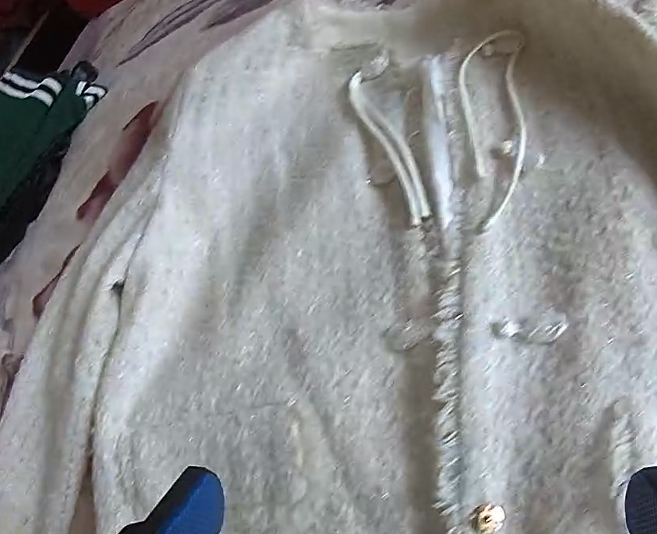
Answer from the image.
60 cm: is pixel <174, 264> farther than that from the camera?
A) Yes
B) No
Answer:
B) No
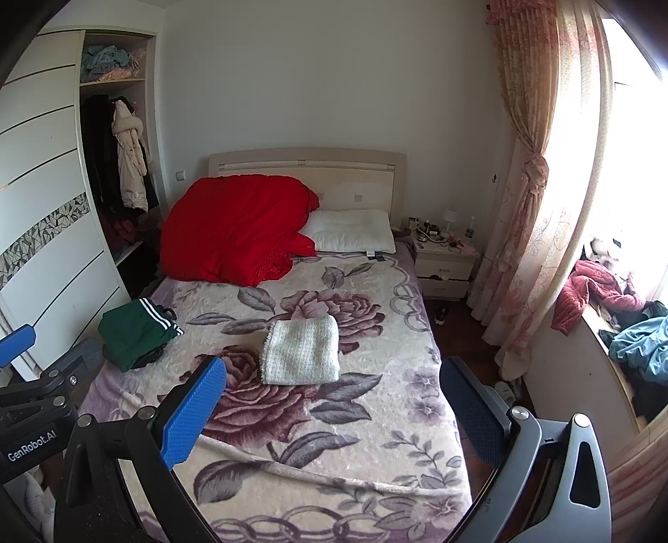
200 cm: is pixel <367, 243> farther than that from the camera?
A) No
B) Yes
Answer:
A) No
